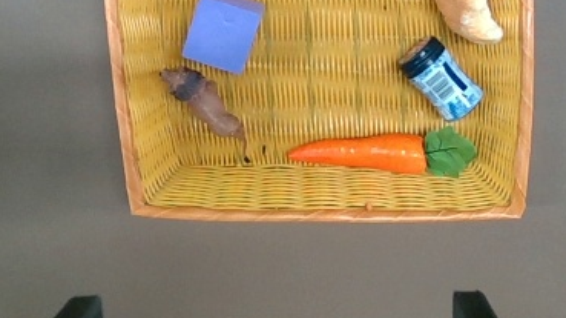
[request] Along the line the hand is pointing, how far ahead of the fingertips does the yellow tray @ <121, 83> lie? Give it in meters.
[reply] About 0.40 meters, forward only.
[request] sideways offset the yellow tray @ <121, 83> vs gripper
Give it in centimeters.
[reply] About 17 centimeters left.
